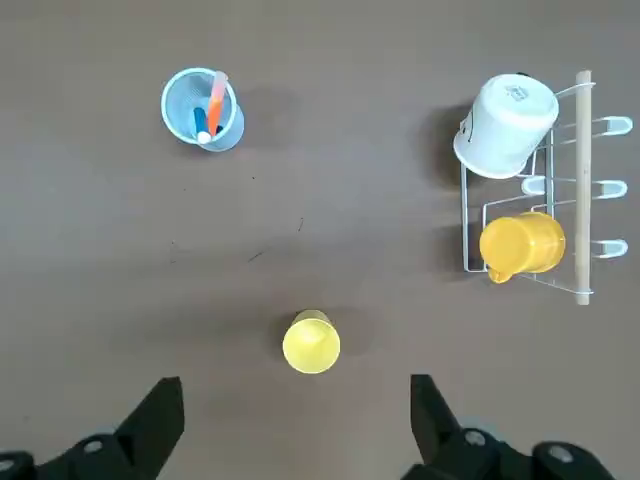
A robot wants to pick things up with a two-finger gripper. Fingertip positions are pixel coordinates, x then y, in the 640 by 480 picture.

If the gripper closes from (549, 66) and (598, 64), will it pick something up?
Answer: No

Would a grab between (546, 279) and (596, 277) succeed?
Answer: No

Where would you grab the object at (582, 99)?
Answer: [[542, 182], [593, 176]]

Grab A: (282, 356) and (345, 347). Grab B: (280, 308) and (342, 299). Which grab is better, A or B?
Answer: A

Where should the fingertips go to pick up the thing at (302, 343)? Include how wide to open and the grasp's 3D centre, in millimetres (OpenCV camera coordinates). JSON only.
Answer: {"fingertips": [[280, 335], [343, 336]], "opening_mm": 90, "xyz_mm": [-13, 135, 556]}

